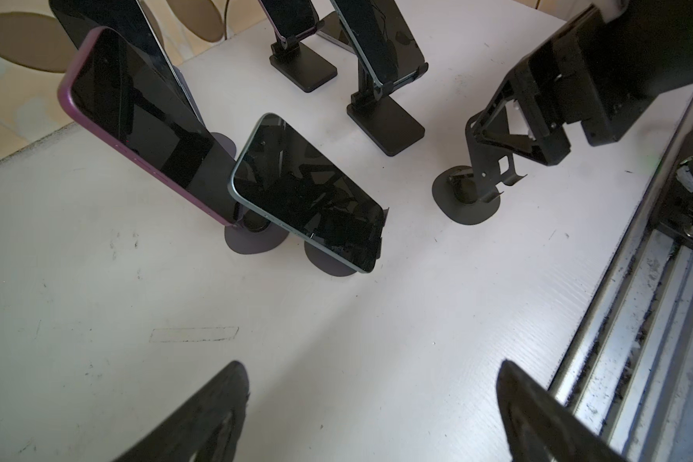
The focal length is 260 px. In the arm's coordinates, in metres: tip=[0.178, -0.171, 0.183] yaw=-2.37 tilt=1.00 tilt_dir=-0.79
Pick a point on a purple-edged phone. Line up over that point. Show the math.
Purple-edged phone: pixel (117, 97)
Where the gripper would land: (374, 385)
Error right in the image ≈ -0.159 m
Error up in the image ≈ 0.148 m
Image right, in the arm's axes = (cos(yaw), sin(yaw)) = (cos(-2.37), sin(-2.37)) = (-0.717, -0.697)
Image up, in the arm's axes = (-sin(yaw), cos(yaw)) = (0.697, -0.717)
Move = error right × image right + error up × image up = -0.159 × (-0.717, -0.697) + 0.148 × (0.697, -0.717) = (0.217, 0.005) m
Target = tip + move = (0.178, -0.171) + (0.217, 0.005) = (0.395, -0.166) m
Length of the move = √(0.217² + 0.005²) = 0.217 m
Lined up before moving (within 0.02 m)? 0.217 ≥ 0.02, so no
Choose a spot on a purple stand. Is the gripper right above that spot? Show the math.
Purple stand: pixel (325, 265)
Where the gripper would land: (374, 385)
Error right in the image ≈ -0.054 m
Error up in the image ≈ 0.114 m
Image right, in the arm's axes = (cos(yaw), sin(yaw)) = (cos(-2.37), sin(-2.37)) = (-0.717, -0.697)
Image up, in the arm's axes = (-sin(yaw), cos(yaw)) = (0.697, -0.717)
Move = error right × image right + error up × image up = -0.054 × (-0.717, -0.697) + 0.114 × (0.697, -0.717) = (0.118, -0.044) m
Target = tip + move = (0.178, -0.171) + (0.118, -0.044) = (0.296, -0.215) m
Length of the move = √(0.118² + (-0.044)²) = 0.126 m
Lined up (within 0.02 m)? 0.126 ≥ 0.02, so no
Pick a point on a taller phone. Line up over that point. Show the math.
Taller phone: pixel (83, 10)
Where the gripper would land: (374, 385)
Error right in the image ≈ -0.275 m
Error up in the image ≈ 0.294 m
Image right, in the arm's axes = (cos(yaw), sin(yaw)) = (cos(-2.37), sin(-2.37)) = (-0.717, -0.697)
Image up, in the arm's axes = (-sin(yaw), cos(yaw)) = (0.697, -0.717)
Move = error right × image right + error up × image up = -0.275 × (-0.717, -0.697) + 0.294 × (0.697, -0.717) = (0.402, -0.019) m
Target = tip + move = (0.178, -0.171) + (0.402, -0.019) = (0.580, -0.190) m
Length of the move = √(0.402² + (-0.019)²) = 0.402 m
Lined up before moving (within 0.02 m)? 0.402 ≥ 0.02, so no
